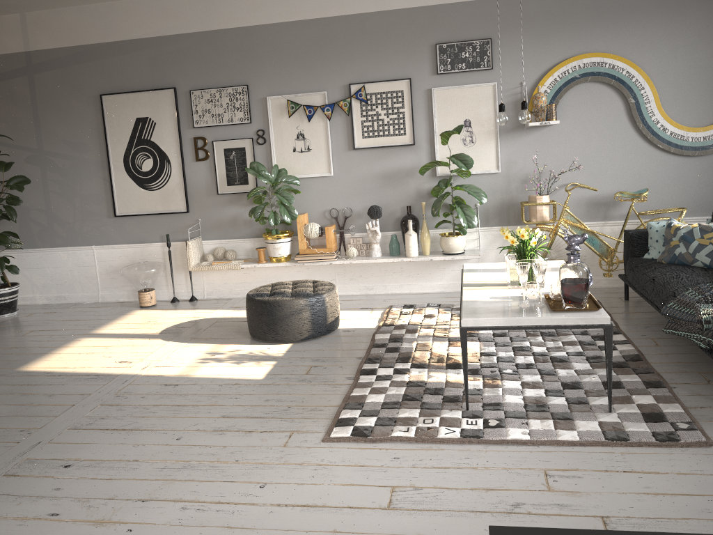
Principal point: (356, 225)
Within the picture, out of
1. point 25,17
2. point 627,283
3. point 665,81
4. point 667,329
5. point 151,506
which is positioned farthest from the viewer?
point 25,17

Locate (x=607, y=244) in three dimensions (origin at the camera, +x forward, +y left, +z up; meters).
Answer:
(5.34, -2.17, -0.17)

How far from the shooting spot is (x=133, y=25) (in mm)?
6035

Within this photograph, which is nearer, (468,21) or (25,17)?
(468,21)

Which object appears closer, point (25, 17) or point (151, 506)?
point (151, 506)

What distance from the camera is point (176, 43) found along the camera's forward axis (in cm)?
598

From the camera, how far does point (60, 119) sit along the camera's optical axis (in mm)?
6304

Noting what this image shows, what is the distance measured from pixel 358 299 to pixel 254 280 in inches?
44.3

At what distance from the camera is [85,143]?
6292 mm

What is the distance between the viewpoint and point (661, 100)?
5296 millimetres

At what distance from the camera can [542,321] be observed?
3034mm

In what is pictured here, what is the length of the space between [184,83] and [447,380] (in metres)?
4.00

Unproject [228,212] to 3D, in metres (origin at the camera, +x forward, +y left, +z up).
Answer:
(6.12, 1.27, 0.13)

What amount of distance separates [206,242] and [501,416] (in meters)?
3.92

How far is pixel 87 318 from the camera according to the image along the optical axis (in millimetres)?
5812

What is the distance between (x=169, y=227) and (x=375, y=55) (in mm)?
2675

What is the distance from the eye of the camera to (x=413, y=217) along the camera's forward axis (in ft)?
18.5

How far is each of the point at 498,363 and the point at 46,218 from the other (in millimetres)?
5025

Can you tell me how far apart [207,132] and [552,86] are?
326cm

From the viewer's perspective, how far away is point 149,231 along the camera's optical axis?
20.7 ft

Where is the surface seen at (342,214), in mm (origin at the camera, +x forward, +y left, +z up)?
(5919, 137, 107)

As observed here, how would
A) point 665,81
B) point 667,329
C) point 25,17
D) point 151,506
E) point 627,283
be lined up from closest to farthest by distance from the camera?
1. point 151,506
2. point 667,329
3. point 627,283
4. point 665,81
5. point 25,17

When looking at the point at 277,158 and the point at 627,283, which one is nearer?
the point at 627,283
